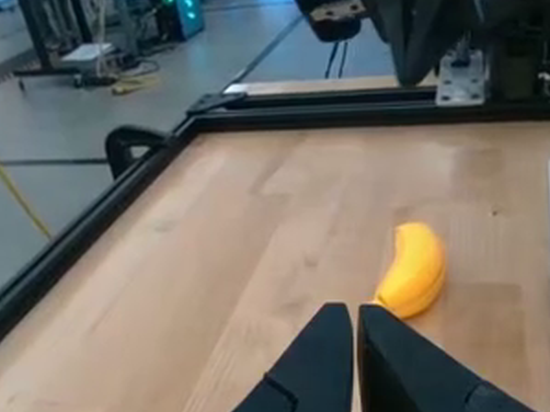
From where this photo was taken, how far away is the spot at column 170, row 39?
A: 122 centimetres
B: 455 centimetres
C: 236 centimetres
B
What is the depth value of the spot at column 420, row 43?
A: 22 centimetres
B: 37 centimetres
B
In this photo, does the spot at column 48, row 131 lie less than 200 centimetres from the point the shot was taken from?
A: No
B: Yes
A
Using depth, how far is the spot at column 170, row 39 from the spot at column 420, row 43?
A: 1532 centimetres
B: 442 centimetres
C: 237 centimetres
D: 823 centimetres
B
